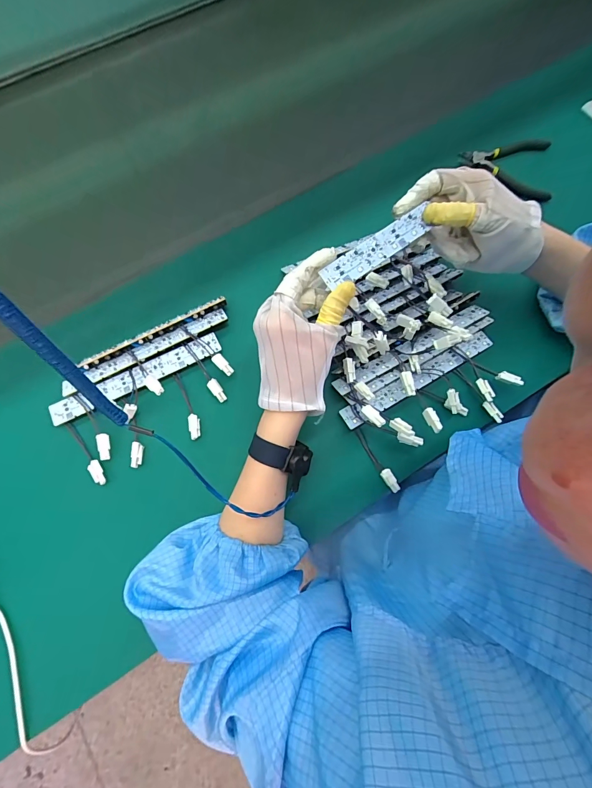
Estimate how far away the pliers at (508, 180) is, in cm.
46.5
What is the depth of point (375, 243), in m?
0.304
